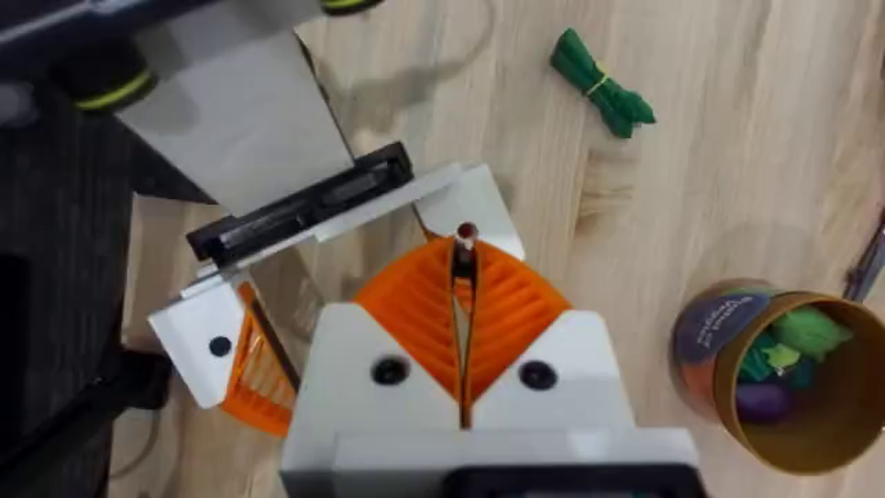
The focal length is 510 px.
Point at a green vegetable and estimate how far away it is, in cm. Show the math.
Pixel: (602, 83)
Endpoints: (556, 45), (636, 125)
Apparent size = sqrt((636 - 556)^2 + (125 - 45)^2) = 113 px
Real size ≈ 9.4 cm
Distance from the camera = focal length * real size / apparent size = 510 * 9.4 / 113 = 42.4 cm
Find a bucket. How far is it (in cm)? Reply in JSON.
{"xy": [788, 374], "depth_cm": 43.8}
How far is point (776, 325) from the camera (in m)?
0.388
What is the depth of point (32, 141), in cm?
112.8
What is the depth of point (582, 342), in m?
0.149
